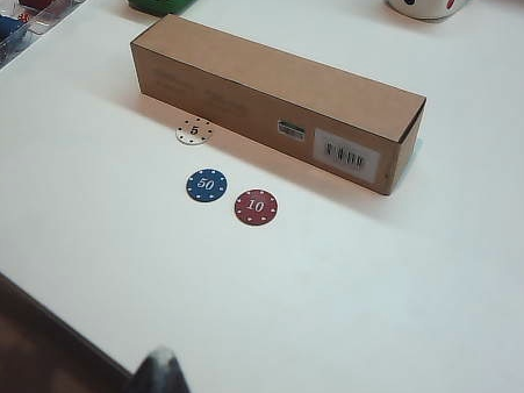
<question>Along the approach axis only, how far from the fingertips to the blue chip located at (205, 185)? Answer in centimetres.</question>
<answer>34.5 centimetres.</answer>
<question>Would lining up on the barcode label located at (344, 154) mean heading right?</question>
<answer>Yes.</answer>
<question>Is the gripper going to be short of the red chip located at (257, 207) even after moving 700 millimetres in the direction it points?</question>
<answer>No.</answer>
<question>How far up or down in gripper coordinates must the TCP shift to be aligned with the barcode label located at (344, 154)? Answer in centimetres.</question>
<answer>16.3 centimetres down.</answer>
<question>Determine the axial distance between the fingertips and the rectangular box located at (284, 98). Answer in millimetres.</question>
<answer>367 millimetres.</answer>
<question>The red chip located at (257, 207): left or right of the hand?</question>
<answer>Right.</answer>
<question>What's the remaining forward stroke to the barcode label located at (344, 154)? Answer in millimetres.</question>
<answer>338 millimetres.</answer>
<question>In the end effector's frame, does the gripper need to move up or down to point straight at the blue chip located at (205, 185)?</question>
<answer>Down.</answer>
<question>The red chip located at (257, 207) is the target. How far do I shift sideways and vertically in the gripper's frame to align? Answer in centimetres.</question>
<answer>4.5 centimetres right, then 20.8 centimetres down.</answer>
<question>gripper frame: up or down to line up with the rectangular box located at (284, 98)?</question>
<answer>Down.</answer>
